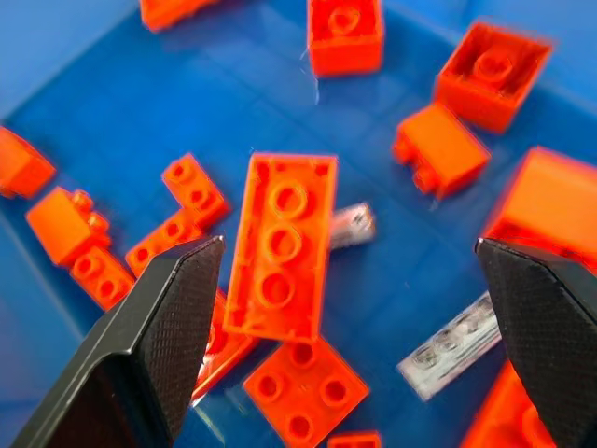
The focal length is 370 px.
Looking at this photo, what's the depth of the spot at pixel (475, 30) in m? 0.143 meters.
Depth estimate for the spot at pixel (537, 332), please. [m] 0.074 meters.
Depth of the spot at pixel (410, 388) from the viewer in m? 0.125 meters.
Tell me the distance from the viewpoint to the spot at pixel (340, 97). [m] 0.171 meters.
